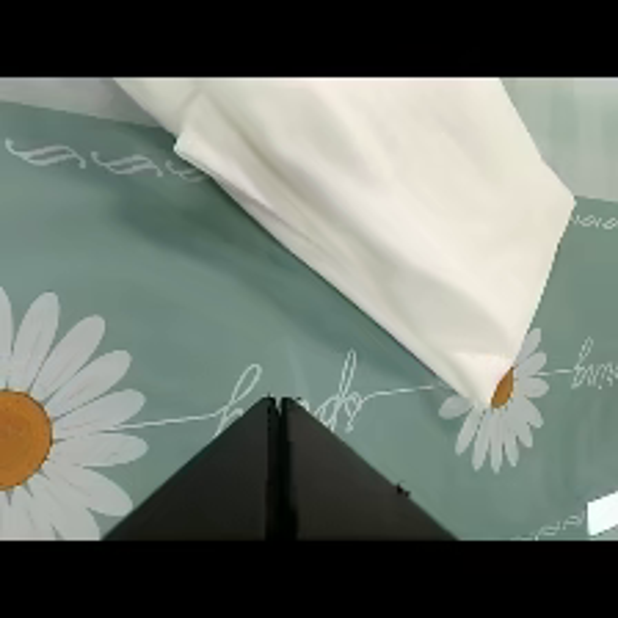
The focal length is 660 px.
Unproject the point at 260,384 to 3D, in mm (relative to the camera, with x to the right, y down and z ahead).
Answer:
(-13, 32, 327)

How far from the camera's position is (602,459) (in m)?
0.52

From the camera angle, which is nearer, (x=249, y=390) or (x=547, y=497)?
(x=249, y=390)

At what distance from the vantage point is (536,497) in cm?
46.3

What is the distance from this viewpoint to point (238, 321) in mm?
321

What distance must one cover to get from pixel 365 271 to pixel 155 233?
0.11 metres

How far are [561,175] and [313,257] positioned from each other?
0.26 meters

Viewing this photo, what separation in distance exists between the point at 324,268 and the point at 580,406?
26.9 cm

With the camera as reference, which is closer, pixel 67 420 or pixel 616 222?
pixel 67 420

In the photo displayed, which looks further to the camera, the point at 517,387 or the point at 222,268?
the point at 517,387

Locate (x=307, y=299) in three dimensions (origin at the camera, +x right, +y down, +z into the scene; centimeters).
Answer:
(1.0, -1.1, 34.7)

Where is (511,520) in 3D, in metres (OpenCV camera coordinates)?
(0.150, 0.135, 0.445)

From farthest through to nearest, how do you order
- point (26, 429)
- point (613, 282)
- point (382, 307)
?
1. point (613, 282)
2. point (382, 307)
3. point (26, 429)

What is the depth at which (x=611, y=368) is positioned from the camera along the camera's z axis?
0.53 m

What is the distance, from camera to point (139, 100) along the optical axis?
0.29 m

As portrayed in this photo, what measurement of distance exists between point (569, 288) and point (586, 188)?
84 mm

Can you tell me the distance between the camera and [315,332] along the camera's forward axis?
349mm

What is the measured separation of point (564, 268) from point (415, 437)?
0.20m

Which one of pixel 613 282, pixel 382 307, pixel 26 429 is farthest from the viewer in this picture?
pixel 613 282

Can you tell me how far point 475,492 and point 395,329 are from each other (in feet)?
0.43

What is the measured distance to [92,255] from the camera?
0.913 ft

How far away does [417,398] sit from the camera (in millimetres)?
394

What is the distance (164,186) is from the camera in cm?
30.0
